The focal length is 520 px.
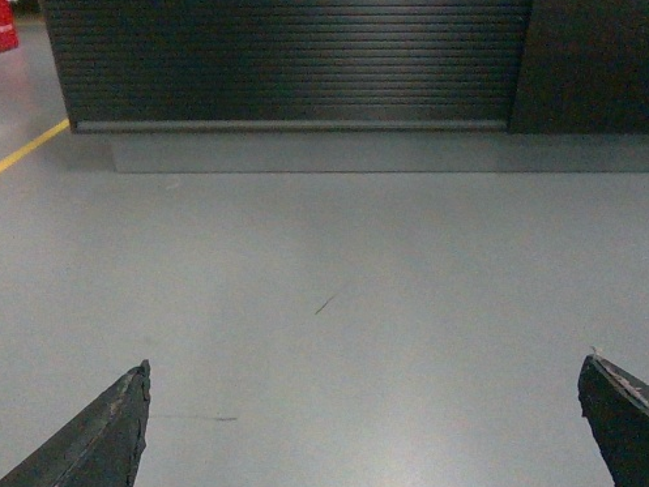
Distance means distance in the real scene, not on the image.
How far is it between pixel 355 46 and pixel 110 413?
1.52 meters

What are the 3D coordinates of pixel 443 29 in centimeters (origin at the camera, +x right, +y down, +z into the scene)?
(32.2, -58.1, 144.4)

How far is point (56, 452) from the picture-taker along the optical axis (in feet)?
0.24

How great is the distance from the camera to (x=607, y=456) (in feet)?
0.29

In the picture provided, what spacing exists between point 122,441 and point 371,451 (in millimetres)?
754

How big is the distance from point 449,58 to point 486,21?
0.13 metres

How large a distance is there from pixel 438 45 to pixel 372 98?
22.7 centimetres

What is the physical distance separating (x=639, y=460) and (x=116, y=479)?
82mm

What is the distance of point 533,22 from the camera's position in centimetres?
140.5

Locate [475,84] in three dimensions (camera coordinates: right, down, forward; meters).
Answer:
(0.431, -0.453, 1.512)

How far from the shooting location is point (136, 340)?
3.359ft

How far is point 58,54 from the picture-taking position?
1568 mm

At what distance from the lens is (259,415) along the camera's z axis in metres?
0.84

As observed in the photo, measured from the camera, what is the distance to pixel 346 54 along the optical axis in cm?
149.3

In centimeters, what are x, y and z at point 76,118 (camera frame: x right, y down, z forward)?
(-79.0, -40.0, 166.0)

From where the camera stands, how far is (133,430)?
0.289 ft

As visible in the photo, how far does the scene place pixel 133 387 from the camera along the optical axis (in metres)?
0.09
